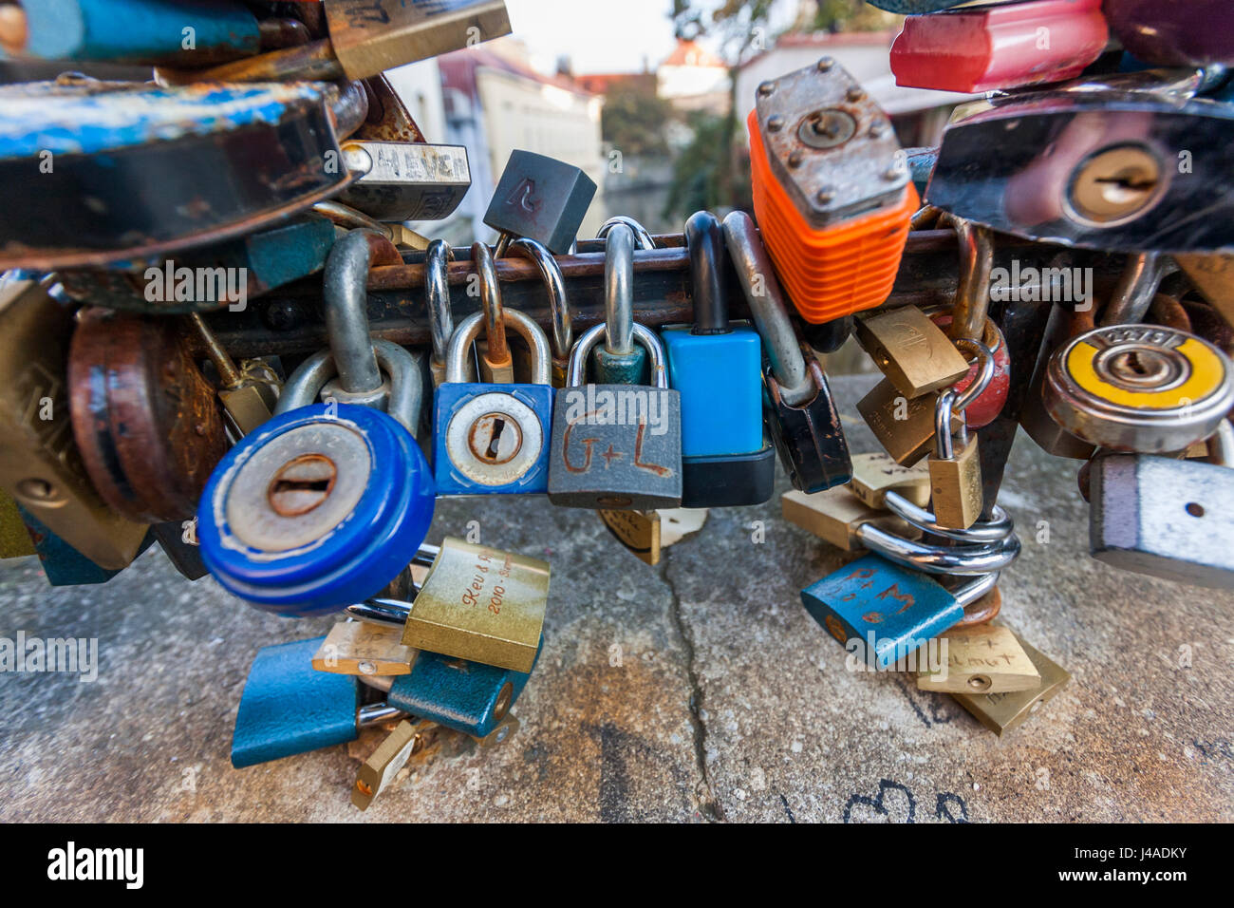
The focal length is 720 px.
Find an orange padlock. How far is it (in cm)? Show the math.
Position in the image: (830, 190)
Endpoints: (807, 66), (850, 314)
Size in the image = sqrt((850 - 807)^2 + (314 - 66)^2) = 252 px
Physical size: about 6.6 cm
Distance = focal length * physical size / size in the image = 720 * 6.6 / 252 = 18.9 cm
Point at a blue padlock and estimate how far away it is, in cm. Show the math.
Position in the image: (719, 387)
Endpoints: (699, 212), (731, 505)
Size in the image = sqrt((731 - 699)^2 + (505 - 212)^2) = 295 px
Physical size: about 9.4 cm
Distance = focal length * physical size / size in the image = 720 * 9.4 / 295 = 22.9 cm
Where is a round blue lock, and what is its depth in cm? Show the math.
Position in the image: (316, 510)
Endpoints: (205, 562), (422, 456)
Size in the image = sqrt((422 - 205)^2 + (562 - 456)^2) = 242 px
Physical size: about 6.5 cm
Distance = focal length * physical size / size in the image = 720 * 6.5 / 242 = 19.3 cm
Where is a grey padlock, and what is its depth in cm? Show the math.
Position in the image: (615, 438)
Endpoints: (609, 509), (637, 324)
Size in the image = sqrt((637 - 609)^2 + (509 - 324)^2) = 187 px
Physical size: about 5.6 cm
Distance = focal length * physical size / size in the image = 720 * 5.6 / 187 = 21.6 cm
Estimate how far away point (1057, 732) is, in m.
0.276
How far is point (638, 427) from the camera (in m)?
0.218
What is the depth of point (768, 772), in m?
0.266
